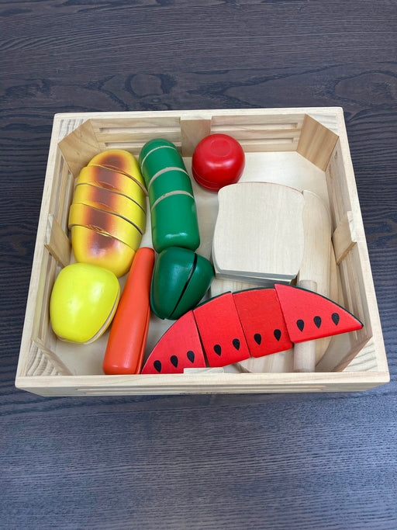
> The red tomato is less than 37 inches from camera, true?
yes
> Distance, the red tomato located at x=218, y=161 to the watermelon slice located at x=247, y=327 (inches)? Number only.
6.2
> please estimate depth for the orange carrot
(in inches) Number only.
21.6
